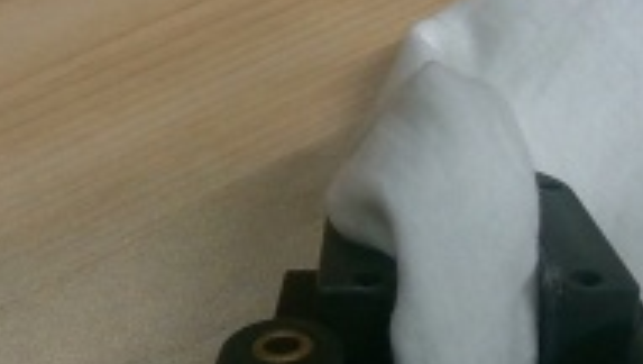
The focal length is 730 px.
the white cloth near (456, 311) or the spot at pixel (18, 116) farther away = spot at pixel (18, 116)
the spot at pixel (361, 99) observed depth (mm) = 129
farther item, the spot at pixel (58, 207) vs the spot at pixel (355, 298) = spot at pixel (58, 207)
